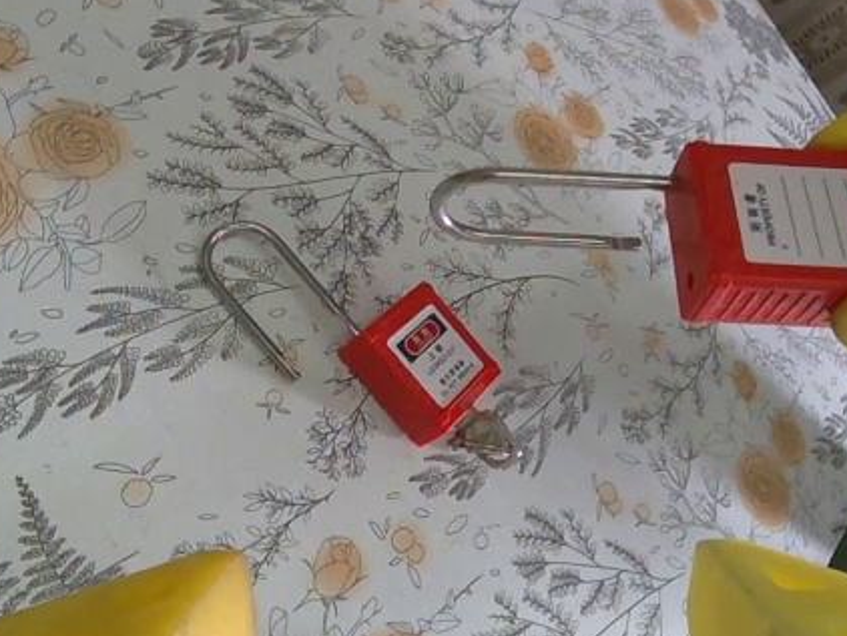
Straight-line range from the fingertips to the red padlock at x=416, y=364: 0.176 m.
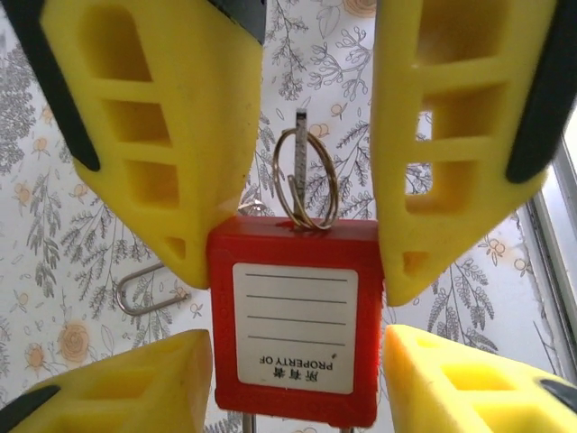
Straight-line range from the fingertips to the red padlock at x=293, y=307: 0.024 m.
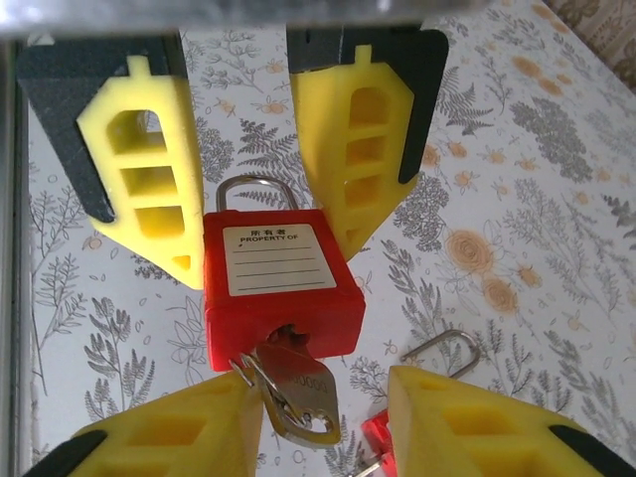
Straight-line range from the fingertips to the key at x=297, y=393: 0.016 m.
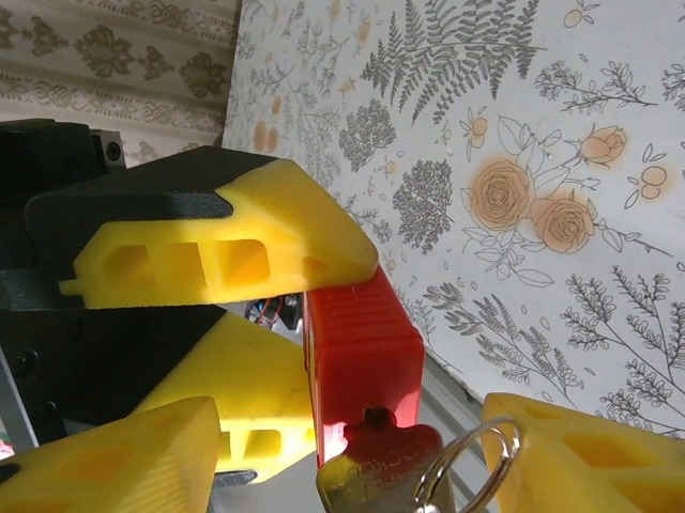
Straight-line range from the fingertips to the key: 0.021 m.
